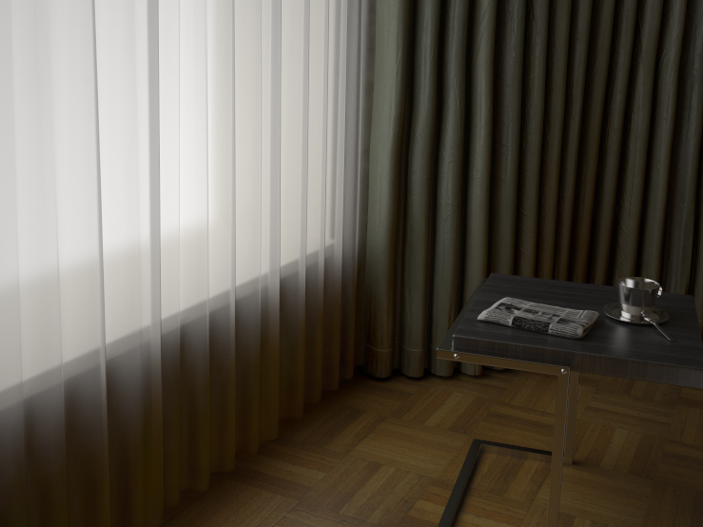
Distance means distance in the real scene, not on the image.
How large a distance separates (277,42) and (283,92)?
165 mm

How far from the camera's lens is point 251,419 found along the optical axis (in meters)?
2.26

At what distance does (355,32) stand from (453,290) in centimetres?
89

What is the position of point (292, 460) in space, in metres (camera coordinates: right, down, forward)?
(-0.16, 0.53, 2.34)

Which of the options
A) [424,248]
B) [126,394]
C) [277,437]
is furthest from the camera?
[424,248]

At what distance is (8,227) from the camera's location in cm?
147

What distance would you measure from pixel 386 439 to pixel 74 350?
1049 mm

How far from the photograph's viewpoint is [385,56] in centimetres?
254

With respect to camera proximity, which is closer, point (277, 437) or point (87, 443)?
point (87, 443)

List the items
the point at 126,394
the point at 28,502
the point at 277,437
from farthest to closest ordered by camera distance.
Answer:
1. the point at 277,437
2. the point at 126,394
3. the point at 28,502

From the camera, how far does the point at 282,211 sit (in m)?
2.31

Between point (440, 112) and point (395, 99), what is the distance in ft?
0.58

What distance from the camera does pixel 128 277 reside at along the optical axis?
175cm

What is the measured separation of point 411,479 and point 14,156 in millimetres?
1308

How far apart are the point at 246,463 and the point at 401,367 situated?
72 centimetres

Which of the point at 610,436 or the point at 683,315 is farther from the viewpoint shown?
the point at 610,436

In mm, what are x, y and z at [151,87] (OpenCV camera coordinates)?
(-408, -359, 1718)

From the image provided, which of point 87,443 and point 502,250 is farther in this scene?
point 502,250

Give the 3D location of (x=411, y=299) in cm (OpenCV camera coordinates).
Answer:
(20, 12, 278)

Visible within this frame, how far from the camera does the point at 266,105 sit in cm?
211

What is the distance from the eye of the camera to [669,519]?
6.83 ft

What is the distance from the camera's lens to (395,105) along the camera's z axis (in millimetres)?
2559

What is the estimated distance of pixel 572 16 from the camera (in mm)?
2715
